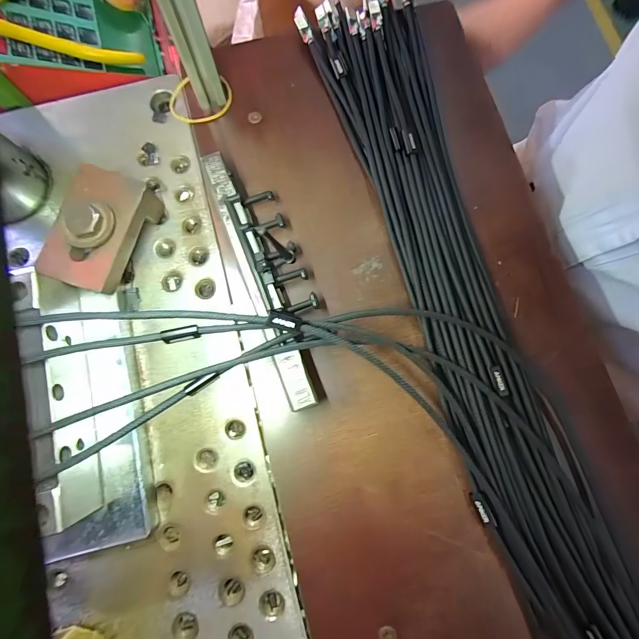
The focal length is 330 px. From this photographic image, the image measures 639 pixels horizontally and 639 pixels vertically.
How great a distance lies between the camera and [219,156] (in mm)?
222

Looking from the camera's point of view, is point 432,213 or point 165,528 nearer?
point 165,528

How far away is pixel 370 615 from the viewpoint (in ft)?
0.653

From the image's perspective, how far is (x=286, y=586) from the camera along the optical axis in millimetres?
197

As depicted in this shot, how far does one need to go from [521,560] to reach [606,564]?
0.047 meters

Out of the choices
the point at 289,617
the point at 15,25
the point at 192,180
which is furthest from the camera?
the point at 15,25

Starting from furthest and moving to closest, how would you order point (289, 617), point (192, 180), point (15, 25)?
point (15, 25)
point (192, 180)
point (289, 617)

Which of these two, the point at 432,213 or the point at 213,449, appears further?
the point at 432,213

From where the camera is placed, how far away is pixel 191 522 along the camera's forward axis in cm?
20.3

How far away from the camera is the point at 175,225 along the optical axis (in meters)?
0.234

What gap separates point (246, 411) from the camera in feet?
0.702

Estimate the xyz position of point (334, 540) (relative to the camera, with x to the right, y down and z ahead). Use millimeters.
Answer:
(9, 134, 205)

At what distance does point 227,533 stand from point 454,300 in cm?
20.4

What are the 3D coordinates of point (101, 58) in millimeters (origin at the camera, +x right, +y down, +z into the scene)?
(-198, -238, 296)

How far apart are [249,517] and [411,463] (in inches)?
4.16

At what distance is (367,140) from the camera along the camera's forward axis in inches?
9.52

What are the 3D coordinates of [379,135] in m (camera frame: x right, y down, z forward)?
(0.044, -0.134, 0.241)

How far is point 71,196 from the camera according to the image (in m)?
0.201

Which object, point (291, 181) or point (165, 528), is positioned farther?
point (291, 181)

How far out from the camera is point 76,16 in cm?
30.3

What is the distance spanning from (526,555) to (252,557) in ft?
0.520

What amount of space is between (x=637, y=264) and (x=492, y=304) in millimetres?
108

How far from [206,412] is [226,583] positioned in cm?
9.9
